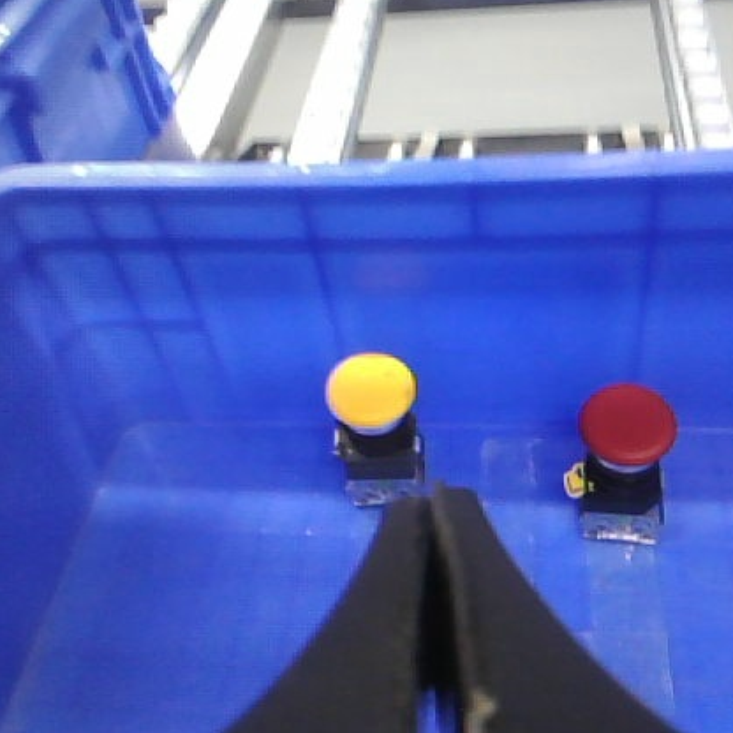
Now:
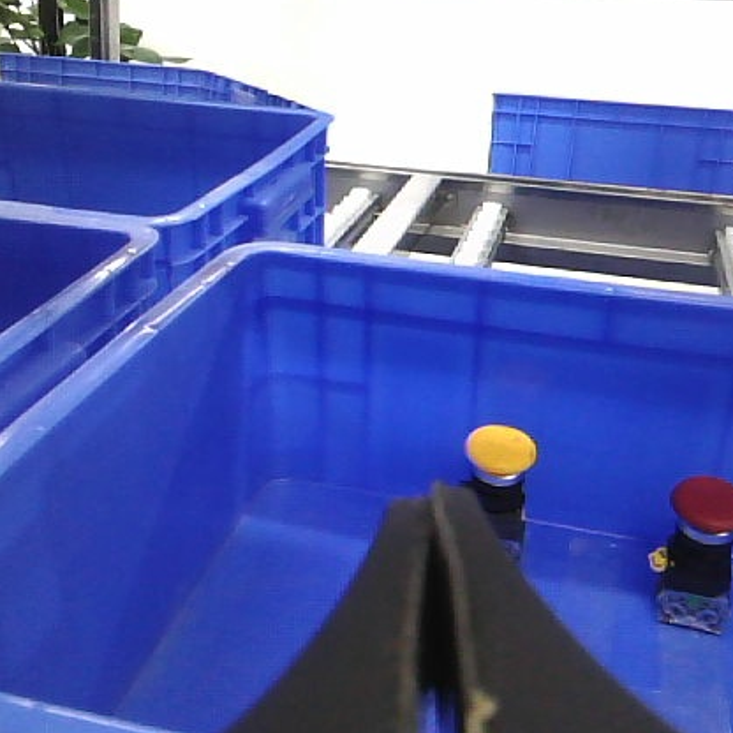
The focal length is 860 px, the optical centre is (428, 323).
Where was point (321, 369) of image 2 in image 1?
[139, 310]
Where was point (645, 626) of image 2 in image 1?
[571, 546]
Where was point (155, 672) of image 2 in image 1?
[16, 725]
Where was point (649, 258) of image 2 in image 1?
out of view
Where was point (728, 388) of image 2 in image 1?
[640, 267]
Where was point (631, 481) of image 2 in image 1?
[541, 375]
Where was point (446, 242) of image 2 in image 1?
[323, 4]
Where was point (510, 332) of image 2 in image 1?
[354, 241]
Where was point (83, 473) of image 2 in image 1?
out of view
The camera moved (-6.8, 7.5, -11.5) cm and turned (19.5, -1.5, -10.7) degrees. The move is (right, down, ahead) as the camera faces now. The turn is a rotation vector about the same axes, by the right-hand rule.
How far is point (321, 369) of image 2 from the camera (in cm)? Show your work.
In image 1: (139, 310)
Lens distortion: small
Corrected for the turn = (139, 310) rotated by (-19.5, 1.5, 10.7) degrees = (132, 555)
Parallax in x = 132 - 321 = -189 px
Pixels from centre = 132 - 428 = -296 px
Depth = (focal length * move right - pixels from centre * move ahead) / parallax = (860 * (-6.8) - (-296) * (-11.5)) / (-189) = (-5848 - 3404) / (-189) = -9252 / (-189) = 49.0 cm
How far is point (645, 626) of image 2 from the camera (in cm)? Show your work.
In image 1: (571, 546)
Lens distortion: small
Corrected for the turn = (571, 546) rotated by (-19.5, 1.5, 10.7) degrees = (539, 936)
Parallax in y = 936 - 626 = 310 px
Pixels from centre = 936 - 323 = 613 px
Depth = (focal length * move down - pixels from centre * move ahead) / parallax = (860 * 7.5 - 613 * (-11.5)) / 310 = (6450 - (-7049.5)) / 310 = 13499.5 / 310 = 43.5 cm
